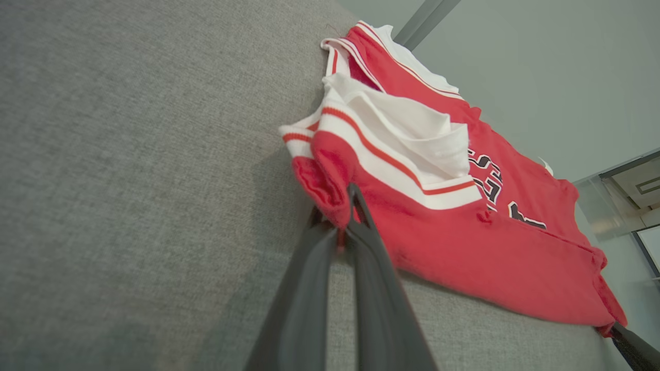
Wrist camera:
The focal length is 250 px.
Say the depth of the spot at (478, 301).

16 cm.

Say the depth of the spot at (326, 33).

21 cm.

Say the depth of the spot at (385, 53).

24 cm.

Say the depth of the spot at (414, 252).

14 cm.

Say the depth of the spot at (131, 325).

8 cm.

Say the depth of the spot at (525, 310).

18 cm.

